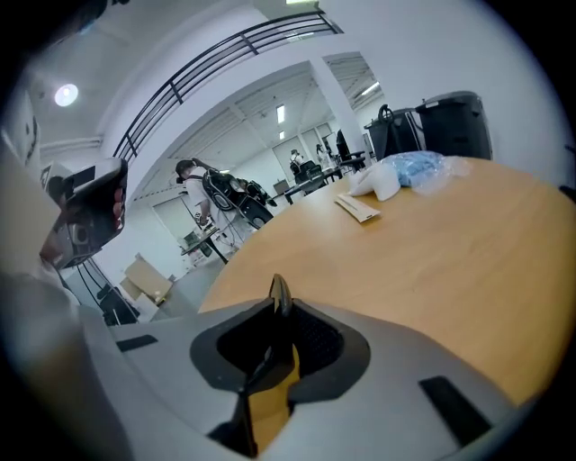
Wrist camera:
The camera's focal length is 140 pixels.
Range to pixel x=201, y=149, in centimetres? 269.8
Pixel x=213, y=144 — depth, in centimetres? 280.1
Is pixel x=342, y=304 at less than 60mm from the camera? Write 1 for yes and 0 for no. 0
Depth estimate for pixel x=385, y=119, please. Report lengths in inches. 32.0
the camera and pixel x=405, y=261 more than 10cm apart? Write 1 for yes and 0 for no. 1
